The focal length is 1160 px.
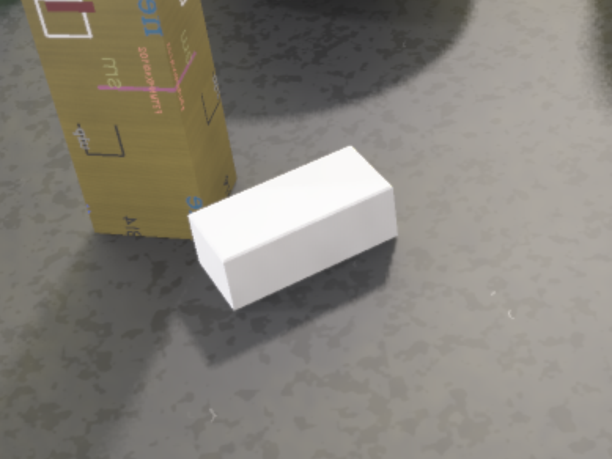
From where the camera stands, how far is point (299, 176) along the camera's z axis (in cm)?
41.6

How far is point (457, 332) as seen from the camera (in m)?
0.383

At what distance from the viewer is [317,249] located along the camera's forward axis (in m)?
0.405

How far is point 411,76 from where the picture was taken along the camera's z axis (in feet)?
1.632

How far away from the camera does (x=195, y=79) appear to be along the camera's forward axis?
0.406 metres

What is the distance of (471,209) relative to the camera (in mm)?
428

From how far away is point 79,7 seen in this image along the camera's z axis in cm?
37.3

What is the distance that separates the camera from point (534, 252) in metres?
0.407
